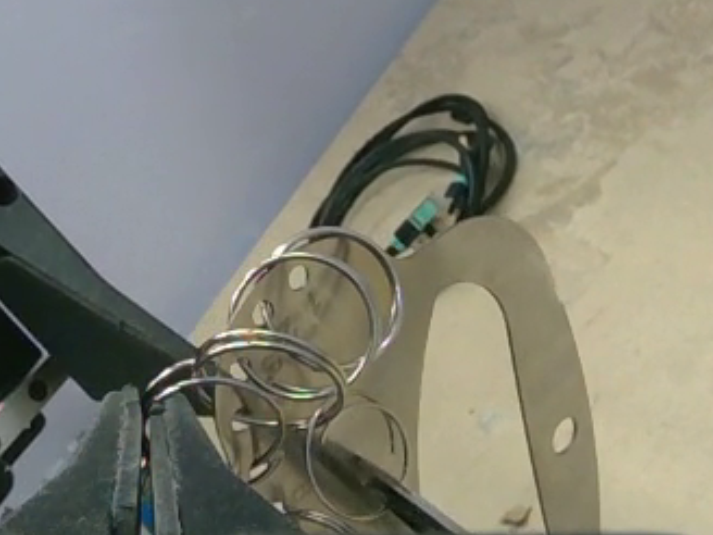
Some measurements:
The distance between the camera and the surface at (77, 146) comes out to 740 mm.
The distance between the camera and the surface at (692, 355) comes out to 484 mm.
The distance between the camera and the surface at (390, 198) comes out to 727 mm.
The distance between the camera and the surface at (685, 499) comes out to 443 mm.
The distance between the camera and the surface at (553, 249) comes out to 587 mm.
The distance between the camera and the surface at (631, 492) comes out to 460 mm.
In this image, the depth of the surface at (140, 509) is roughly 91 mm.
